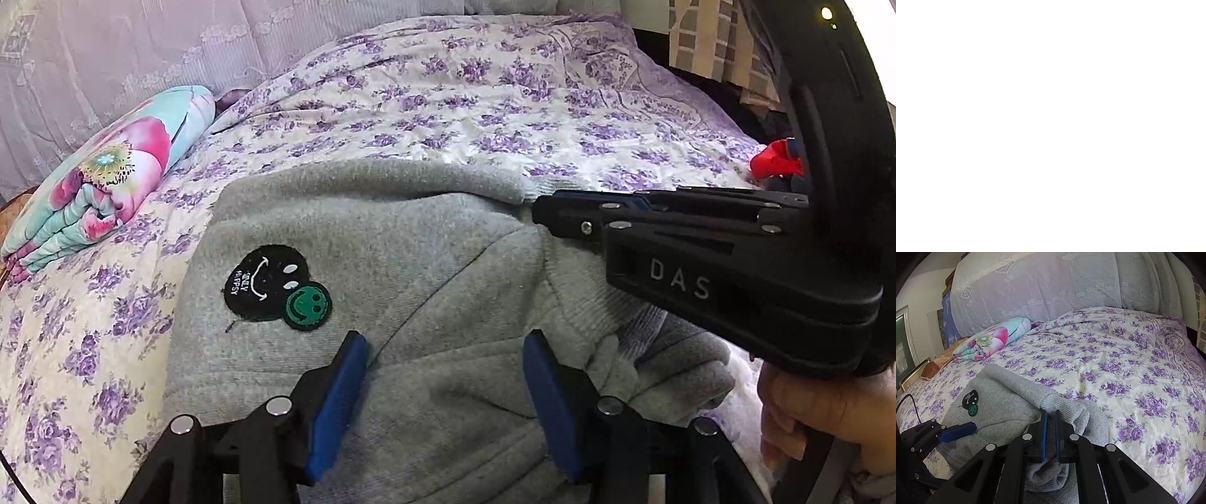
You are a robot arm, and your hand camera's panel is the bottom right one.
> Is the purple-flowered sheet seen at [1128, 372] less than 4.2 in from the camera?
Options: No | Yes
No
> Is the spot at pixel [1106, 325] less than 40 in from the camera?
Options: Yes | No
Yes
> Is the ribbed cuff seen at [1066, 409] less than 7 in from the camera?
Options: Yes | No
Yes
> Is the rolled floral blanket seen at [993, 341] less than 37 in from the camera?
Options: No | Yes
Yes
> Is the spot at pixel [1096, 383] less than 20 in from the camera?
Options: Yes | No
Yes
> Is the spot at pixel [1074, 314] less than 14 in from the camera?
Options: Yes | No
No
